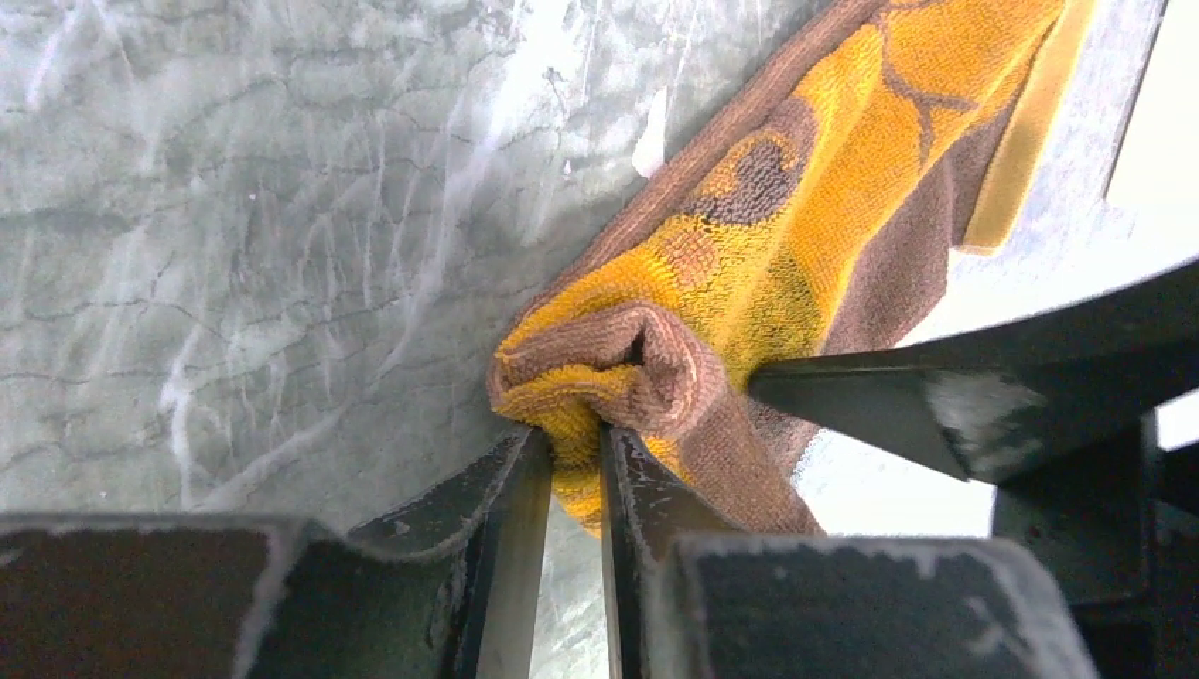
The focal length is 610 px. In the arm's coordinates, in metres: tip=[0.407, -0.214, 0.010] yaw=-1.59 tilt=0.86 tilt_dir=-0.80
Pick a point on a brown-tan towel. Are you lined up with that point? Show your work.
Brown-tan towel: pixel (791, 241)
Going straight down, the gripper lands at: (555, 405)
Error right in the image ≈ 0.068 m
Error up in the image ≈ 0.037 m
Image right, in the arm's axes = (cos(yaw), sin(yaw)) = (cos(-1.59), sin(-1.59)) = (-0.019, -1.000)
Image up, in the arm's axes = (-sin(yaw), cos(yaw)) = (1.000, -0.019)
Move = error right × image right + error up × image up = 0.068 × (-0.019, -1.000) + 0.037 × (1.000, -0.019) = (0.036, -0.069) m
New position = tip + move = (0.407, -0.214) + (0.036, -0.069) = (0.443, -0.283) m
Distance to move = √(0.036² + (-0.069)²) = 0.078 m
Lined up (within 0.02 m)? 0.078 ≥ 0.02, so no
